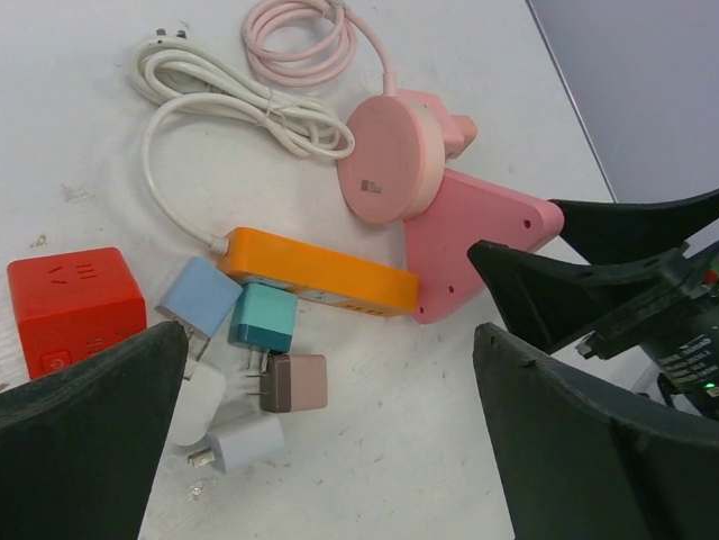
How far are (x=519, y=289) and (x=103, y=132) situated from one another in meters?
0.298

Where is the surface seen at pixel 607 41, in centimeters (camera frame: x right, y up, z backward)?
(34.1, 31.5, -67.8)

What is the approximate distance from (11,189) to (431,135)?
287 millimetres

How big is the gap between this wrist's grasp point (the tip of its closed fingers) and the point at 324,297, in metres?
0.229

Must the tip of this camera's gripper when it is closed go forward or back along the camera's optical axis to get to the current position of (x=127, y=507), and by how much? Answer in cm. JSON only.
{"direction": "back", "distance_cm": 4.0}

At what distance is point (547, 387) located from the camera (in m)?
0.094

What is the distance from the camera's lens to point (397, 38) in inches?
20.22

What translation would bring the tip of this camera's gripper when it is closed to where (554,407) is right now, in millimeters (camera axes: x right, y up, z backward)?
(46, -7, 58)

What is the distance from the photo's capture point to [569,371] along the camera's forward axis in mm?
103

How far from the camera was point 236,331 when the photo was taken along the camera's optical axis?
0.341m

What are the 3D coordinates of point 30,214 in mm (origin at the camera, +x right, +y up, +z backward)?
(-210, 35, -301)

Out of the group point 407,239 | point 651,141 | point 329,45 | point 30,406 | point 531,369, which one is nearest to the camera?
point 30,406

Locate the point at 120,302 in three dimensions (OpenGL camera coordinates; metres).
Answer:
(-0.124, -0.017, -0.247)

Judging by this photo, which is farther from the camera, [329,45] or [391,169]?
[329,45]

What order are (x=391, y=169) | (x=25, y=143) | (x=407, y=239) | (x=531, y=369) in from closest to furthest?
(x=531, y=369) < (x=25, y=143) < (x=391, y=169) < (x=407, y=239)

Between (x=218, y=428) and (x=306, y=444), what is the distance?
79 mm

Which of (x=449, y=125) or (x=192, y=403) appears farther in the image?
(x=449, y=125)

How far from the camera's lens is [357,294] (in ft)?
1.203

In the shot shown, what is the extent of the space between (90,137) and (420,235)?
0.257 metres

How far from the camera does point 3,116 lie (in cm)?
30.3

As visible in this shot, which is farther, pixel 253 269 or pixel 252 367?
pixel 252 367

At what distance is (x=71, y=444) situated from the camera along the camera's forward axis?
8.7 centimetres

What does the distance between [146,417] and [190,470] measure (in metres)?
0.236

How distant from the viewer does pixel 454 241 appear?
1.260 feet

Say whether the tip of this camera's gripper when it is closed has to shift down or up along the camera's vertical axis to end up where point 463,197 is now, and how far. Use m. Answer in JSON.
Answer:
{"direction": "up", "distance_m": 0.073}

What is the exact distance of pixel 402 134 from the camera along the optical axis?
37.2 cm

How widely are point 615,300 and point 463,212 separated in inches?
5.78
